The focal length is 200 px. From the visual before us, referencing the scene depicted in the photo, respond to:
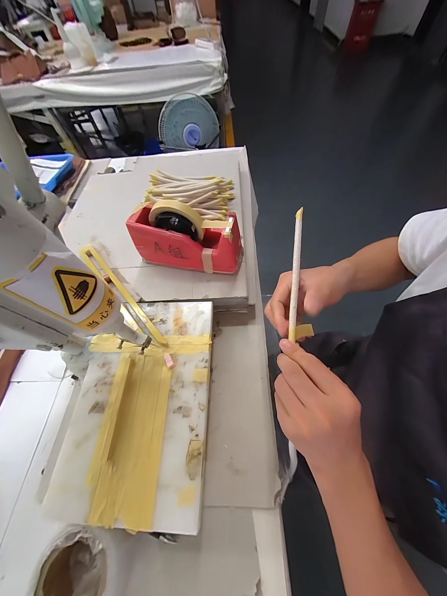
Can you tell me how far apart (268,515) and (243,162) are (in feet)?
2.51

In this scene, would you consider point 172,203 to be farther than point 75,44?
No

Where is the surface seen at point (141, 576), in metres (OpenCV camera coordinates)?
(-0.101, 0.343, 0.252)

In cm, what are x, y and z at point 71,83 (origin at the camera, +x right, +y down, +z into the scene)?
(-91.4, -129.1, 123.5)

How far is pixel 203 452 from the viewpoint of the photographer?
0.27 metres

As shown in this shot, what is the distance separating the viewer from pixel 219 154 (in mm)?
633

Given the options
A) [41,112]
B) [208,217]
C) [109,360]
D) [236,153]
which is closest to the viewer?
[109,360]

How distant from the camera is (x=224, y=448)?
316 mm

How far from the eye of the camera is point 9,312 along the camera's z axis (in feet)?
0.46

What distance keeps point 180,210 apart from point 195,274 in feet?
0.41

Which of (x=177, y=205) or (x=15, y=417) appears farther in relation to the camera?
(x=15, y=417)

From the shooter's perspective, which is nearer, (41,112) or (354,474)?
(354,474)

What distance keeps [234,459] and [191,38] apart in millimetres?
2623

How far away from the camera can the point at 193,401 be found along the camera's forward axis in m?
0.30

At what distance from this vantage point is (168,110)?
1.25 meters

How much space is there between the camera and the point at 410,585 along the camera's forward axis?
17.7 cm

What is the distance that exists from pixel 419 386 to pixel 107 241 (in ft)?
1.94

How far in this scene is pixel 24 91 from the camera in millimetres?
1201

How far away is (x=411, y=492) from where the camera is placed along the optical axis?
229mm

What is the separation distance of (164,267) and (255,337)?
0.23 m

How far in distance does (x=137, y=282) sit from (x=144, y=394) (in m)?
0.21

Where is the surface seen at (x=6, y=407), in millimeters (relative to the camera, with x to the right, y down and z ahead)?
(-386, 195, 365)

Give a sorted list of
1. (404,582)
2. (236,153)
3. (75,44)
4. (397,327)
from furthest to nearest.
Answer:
(75,44) → (236,153) → (397,327) → (404,582)
